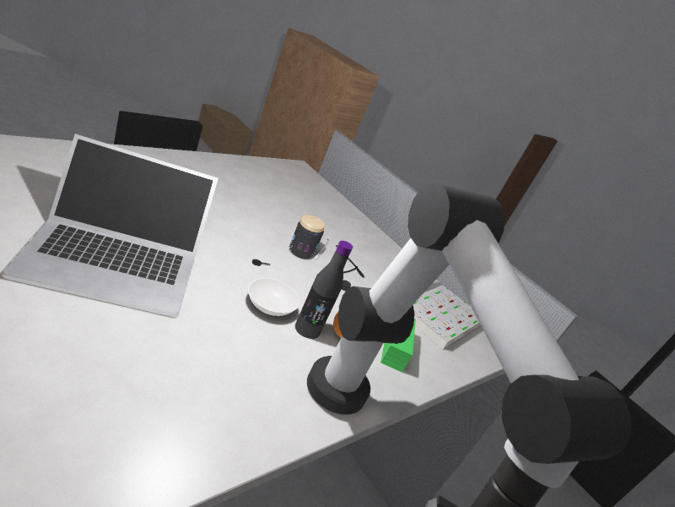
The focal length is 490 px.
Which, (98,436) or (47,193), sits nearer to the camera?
(98,436)

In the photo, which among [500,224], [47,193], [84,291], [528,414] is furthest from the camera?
[47,193]

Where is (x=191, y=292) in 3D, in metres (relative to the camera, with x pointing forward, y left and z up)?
(1.047, 0.311, -0.084)

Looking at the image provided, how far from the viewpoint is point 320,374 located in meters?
0.935

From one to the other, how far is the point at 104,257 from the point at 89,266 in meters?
0.044

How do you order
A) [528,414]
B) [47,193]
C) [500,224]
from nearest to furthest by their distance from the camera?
1. [528,414]
2. [500,224]
3. [47,193]

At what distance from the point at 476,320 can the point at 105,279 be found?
0.935 m

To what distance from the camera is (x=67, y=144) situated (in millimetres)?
1375

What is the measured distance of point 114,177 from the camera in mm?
1090

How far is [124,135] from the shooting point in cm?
204.1

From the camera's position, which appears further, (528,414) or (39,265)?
(39,265)

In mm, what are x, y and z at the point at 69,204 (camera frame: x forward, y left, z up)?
(1065, 583, 106)

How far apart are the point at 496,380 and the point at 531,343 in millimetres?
1032

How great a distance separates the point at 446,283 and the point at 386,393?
0.711 metres

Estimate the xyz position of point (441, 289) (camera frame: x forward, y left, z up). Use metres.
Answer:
(1.431, -0.304, -0.105)

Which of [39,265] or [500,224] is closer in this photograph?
[500,224]

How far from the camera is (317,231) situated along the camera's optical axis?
4.253ft

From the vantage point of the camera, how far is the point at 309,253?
1.325 metres

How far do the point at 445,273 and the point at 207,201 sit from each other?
0.857m

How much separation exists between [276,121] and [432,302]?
1.503 meters

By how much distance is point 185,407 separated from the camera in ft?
2.635

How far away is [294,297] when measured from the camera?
1.129 metres

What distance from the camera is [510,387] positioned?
578mm
